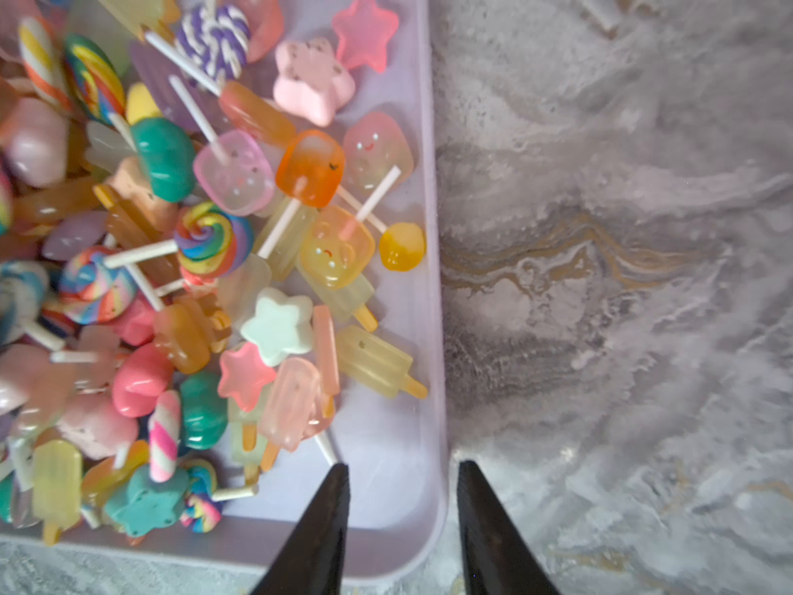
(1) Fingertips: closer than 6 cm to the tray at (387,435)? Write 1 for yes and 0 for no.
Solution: 1
